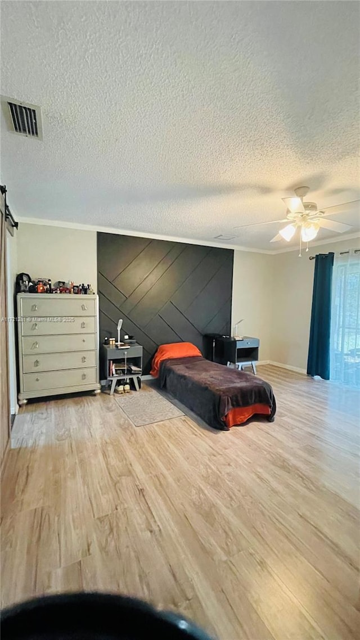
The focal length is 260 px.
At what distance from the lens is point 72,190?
2752 millimetres

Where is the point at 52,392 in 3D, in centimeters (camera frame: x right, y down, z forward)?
(-169, 97, 345)

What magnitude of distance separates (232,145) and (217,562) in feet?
8.57

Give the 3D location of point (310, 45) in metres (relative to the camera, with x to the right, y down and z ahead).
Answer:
(0.58, -1.23, 1.16)

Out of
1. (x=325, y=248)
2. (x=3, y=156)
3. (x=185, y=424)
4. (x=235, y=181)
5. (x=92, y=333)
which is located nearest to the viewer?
(x=3, y=156)

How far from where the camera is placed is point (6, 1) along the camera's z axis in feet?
3.30

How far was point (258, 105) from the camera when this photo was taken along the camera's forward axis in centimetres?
152

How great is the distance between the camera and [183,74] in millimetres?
1318

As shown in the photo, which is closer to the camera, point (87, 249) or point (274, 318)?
point (87, 249)

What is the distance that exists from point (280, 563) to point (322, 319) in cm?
408

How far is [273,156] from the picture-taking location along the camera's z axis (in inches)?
80.1

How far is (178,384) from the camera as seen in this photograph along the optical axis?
3.59 m

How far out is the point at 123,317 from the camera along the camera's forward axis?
438 centimetres

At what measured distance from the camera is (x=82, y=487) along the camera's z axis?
1894mm

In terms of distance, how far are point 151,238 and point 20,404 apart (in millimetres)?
3169

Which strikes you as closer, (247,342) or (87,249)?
(87,249)

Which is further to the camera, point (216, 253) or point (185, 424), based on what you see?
point (216, 253)

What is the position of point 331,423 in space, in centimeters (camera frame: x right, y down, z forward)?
(173, 119, 297)

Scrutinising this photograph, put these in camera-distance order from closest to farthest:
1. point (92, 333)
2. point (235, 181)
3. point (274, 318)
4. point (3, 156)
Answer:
point (3, 156)
point (235, 181)
point (92, 333)
point (274, 318)

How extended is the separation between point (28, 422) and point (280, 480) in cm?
261

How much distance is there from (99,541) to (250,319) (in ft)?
16.3

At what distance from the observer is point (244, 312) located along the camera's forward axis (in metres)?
5.71

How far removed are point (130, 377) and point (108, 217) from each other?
7.77 ft
